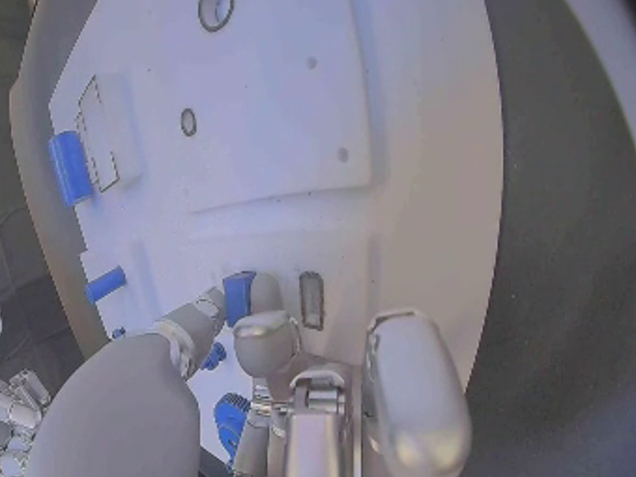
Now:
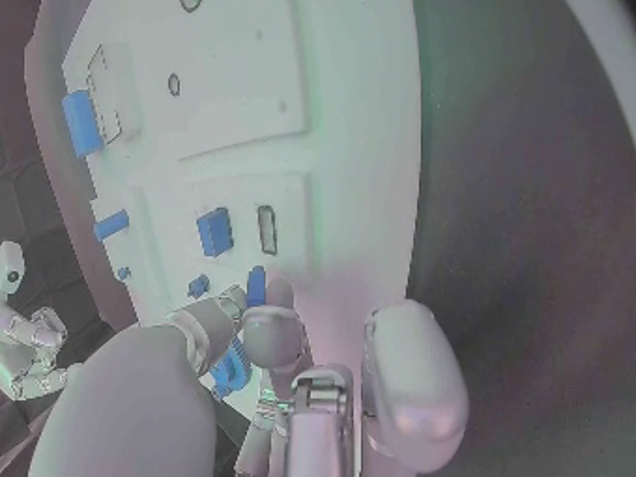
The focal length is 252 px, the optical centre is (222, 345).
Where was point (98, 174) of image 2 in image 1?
[88, 225]
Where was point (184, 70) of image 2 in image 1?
[203, 104]
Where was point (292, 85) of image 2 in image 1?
[357, 128]
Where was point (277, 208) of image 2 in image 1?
[328, 276]
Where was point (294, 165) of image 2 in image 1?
[349, 226]
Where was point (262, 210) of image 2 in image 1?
[307, 277]
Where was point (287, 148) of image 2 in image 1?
[340, 205]
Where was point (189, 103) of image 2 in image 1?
[210, 145]
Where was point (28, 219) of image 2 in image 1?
[14, 269]
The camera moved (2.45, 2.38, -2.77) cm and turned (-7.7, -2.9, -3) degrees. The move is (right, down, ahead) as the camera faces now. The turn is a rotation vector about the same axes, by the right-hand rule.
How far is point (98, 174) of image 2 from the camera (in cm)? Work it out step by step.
Same point in image 1: (88, 225)
Lens distortion: too large to triangulate
Estimated depth: about 28.7 cm
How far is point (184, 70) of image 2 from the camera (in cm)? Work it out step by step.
Same point in image 1: (203, 104)
Lens distortion: too large to triangulate
Estimated depth: about 11.9 cm
